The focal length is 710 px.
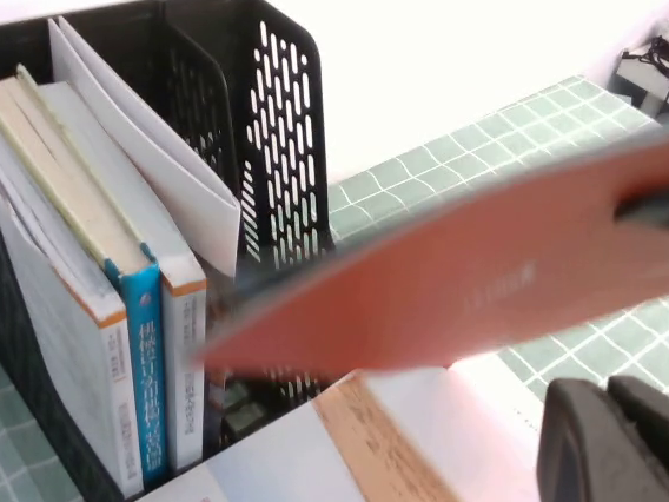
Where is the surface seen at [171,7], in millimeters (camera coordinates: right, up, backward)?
(-116, 173, -509)

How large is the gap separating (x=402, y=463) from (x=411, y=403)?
0.148 feet

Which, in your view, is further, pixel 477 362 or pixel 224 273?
pixel 477 362

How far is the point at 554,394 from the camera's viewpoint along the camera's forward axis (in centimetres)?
11.2

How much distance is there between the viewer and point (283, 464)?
45.1cm

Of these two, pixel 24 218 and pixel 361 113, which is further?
pixel 361 113

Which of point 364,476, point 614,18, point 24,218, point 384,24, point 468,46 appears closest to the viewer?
point 24,218

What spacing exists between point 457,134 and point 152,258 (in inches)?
25.36

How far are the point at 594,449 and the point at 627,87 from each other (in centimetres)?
114.3

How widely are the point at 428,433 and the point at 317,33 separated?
0.368 meters

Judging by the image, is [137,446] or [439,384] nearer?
[137,446]

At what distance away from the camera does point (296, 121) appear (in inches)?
22.04

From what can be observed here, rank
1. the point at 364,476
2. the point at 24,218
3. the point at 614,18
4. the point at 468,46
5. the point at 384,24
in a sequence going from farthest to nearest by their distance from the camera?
the point at 614,18, the point at 468,46, the point at 384,24, the point at 364,476, the point at 24,218

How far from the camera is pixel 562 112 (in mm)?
982

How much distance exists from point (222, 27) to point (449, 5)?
0.300 meters

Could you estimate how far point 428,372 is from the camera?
1.678 feet

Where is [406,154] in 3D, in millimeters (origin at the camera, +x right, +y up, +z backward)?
(88, 116, -866)

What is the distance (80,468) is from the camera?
504mm

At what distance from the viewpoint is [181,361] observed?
37.2 cm

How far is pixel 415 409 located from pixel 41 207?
10.74 inches

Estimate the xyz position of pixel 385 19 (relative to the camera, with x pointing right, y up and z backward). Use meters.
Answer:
(0.050, 0.225, -0.698)

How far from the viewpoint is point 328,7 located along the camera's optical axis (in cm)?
63.7

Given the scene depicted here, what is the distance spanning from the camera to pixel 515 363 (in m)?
0.661
